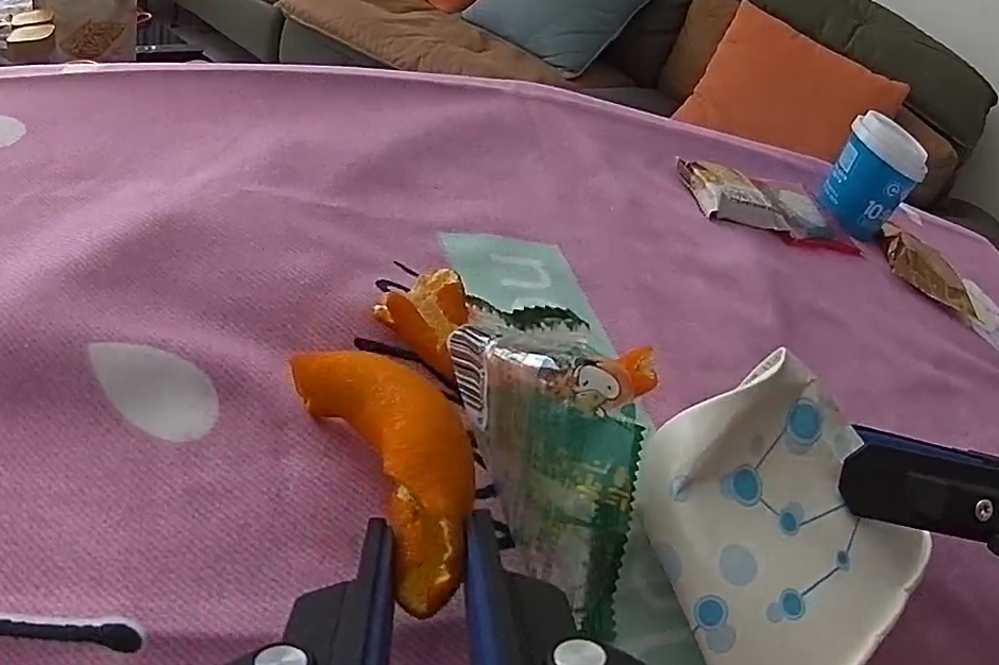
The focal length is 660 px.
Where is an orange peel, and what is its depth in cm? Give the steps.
Location: (426, 310)
Edge pixels: (409, 348), (464, 288)
Size in pixels = √((464 - 409)² + (348 - 288)²) = 81 px
Actual size ≈ 2.2 cm
Depth = focal length × actual size / size in pixels = 660 × 2.2 / 81 = 17.9 cm
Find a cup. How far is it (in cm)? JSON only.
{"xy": [881, 162], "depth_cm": 31.6}
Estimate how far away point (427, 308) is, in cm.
17.3
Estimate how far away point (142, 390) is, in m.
0.15
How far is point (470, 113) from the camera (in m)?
0.28
